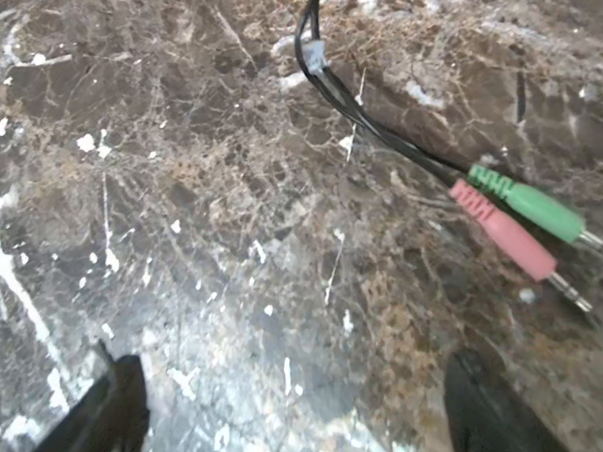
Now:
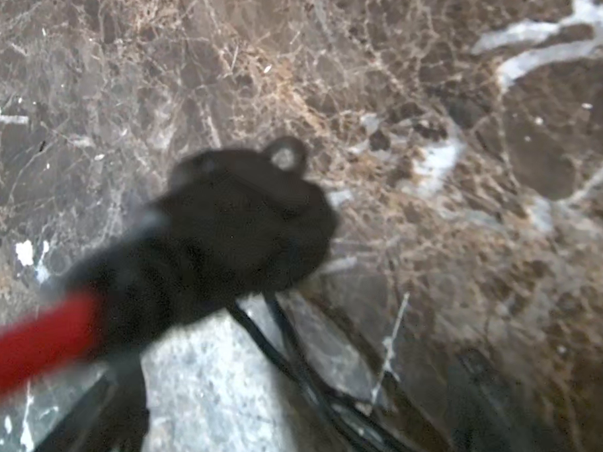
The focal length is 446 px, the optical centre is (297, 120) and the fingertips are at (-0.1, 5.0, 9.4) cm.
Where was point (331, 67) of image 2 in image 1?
out of view
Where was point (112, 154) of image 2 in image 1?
[148, 57]
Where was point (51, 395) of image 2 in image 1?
[127, 224]
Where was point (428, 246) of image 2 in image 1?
[373, 39]
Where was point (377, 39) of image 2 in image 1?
out of view
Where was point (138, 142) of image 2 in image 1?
[167, 43]
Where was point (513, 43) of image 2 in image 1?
out of view
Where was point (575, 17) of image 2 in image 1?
out of view
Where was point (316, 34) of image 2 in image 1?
out of view
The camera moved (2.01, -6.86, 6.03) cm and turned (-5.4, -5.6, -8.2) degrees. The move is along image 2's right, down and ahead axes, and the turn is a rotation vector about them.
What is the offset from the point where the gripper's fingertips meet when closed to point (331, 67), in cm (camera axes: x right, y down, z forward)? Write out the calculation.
Match in image 1: out of view, so can't triangulate
Estimated depth ≈ 13.0 cm
Right of the camera = (x − centre x) × depth ÷ focal length = (331 − 297) × 13.0 ÷ 446 = 1.0 cm
Down from the camera = (y − centre y) × depth ÷ focal length = (67 − 120) × 13.0 ÷ 446 = -1.5 cm
Offset = (right, down, depth) − fingertips = (1.0, -1.5, 13.0) − (-0.1, 5.0, 9.4) = (1.1, -6.5, 3.6) cm
Would closing now pinch that exact spot? no
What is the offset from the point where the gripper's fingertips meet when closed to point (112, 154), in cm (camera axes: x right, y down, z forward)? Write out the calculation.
Match in image 1: (148, 57)
Lens distortion: small
Without the rotation = (148, 57) rotated by (5.4, 5.6, 8.2) degrees = (206, -2)
Shift in y = -2 − 154 = -156 px
Pixels from centre = -2 − 120 = -122 px
Depth = (focal length × move down − pixels from centre × move ahead) ÷ shift = (446 × (-6.86) − (-122) × 6.03) ÷ (-156) = (-3059.56 − (-735.66)) ÷ (-156) = -2323.9 ÷ (-156) = 14.9 cm
Right of the camera = (x − centre x) × depth ÷ focal length = (112 − 297) × 14.9 ÷ 446 = -6.2 cm
Down from the camera = (y − centre y) × depth ÷ focal length = (154 − 120) × 14.9 ÷ 446 = 1.1 cm
Offset = (right, down, depth) − fingertips = (-6.2, 1.1, 14.9) − (-0.1, 5.0, 9.4) = (-6.1, -3.9, 5.5) cm
Would closing now pinch that exact spot? no
